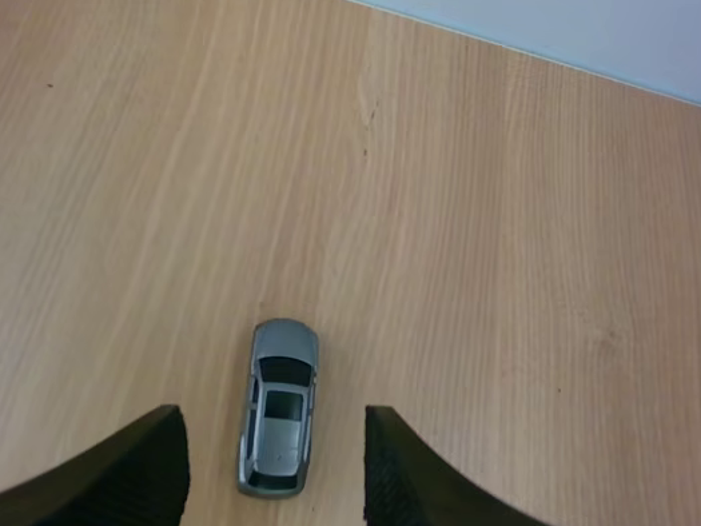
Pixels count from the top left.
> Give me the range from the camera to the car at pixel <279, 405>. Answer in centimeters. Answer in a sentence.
The distance between the lens and the car at pixel <279, 405> is 18.8 cm.
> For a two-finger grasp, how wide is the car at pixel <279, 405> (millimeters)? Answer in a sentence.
Side to side, the width of the car at pixel <279, 405> is about 25 mm.
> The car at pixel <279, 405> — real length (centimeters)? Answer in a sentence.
The longest measurement of the car at pixel <279, 405> is around 6.7 cm.
